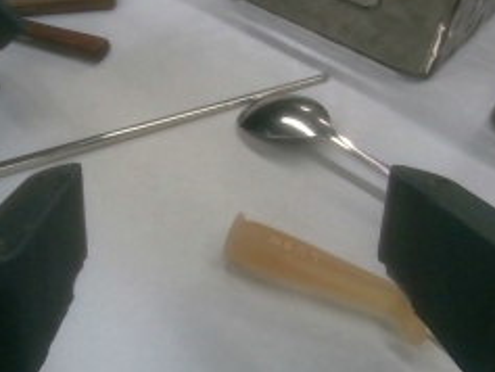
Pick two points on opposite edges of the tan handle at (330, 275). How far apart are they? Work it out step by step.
Physical size ≈ 1.5 cm
Edges: (321, 297), (337, 260)
Apparent size = √((337 - 321)² + (297 - 260)²) = 40 px
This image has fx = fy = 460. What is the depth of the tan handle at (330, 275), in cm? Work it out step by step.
Depth = focal length · physical size / apparent size = 460 · 1.5 / 40 = 17.2 cm
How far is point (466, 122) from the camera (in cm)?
22.6
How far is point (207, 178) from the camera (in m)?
0.222
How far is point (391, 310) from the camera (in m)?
0.164
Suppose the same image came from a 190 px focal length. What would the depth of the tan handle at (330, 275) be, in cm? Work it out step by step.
Depth = focal length · physical size / apparent size = 190 · 1.5 / 40 = 7.1 cm
